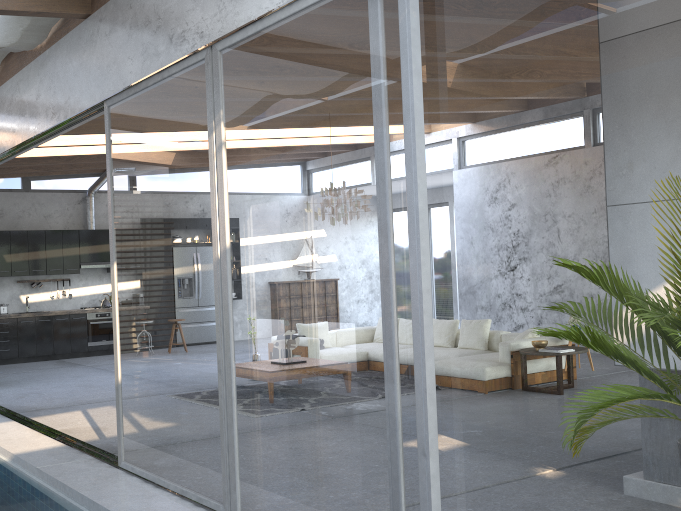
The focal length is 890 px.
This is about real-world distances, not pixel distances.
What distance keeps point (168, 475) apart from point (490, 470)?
304cm

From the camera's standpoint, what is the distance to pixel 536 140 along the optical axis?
318 cm

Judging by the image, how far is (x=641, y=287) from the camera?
2.82 meters

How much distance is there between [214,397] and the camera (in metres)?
5.26

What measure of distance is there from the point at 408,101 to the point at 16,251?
1335 cm

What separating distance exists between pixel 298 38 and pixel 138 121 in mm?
2133

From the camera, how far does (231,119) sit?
4.98 metres

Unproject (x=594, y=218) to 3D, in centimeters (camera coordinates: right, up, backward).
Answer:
(86, 12, -297)

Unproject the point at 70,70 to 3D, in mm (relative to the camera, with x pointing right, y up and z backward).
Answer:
(-2200, 1508, -7281)

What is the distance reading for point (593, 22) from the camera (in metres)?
2.95

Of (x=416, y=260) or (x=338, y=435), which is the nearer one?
(x=416, y=260)

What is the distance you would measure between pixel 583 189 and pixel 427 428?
1.20 meters

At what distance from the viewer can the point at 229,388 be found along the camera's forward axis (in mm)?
5073

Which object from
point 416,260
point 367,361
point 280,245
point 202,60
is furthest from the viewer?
point 202,60

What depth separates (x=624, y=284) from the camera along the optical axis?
2878 mm

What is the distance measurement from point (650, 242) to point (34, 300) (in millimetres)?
14799

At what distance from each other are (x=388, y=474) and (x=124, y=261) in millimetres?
3259

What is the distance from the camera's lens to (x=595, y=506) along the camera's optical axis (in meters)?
3.00

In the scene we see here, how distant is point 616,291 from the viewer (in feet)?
9.53

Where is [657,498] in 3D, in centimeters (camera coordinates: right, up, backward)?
(101, -77, -279)

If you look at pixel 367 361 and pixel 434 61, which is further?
pixel 367 361

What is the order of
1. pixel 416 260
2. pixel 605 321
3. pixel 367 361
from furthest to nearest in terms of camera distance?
pixel 367 361 > pixel 416 260 > pixel 605 321
